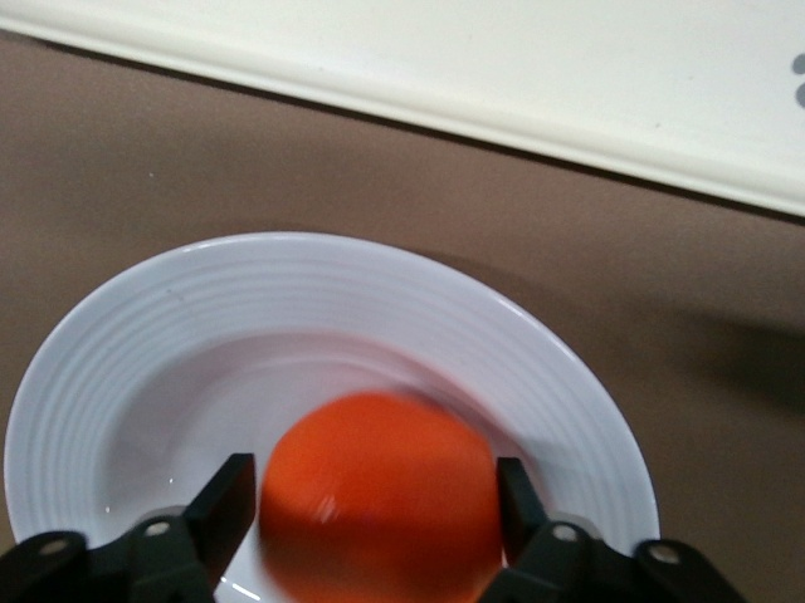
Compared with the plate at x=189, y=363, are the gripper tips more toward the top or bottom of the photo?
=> bottom
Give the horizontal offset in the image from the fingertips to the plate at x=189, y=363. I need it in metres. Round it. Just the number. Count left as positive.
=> 0.06
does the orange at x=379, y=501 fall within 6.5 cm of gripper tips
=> yes
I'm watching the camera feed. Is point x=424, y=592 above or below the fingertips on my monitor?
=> below
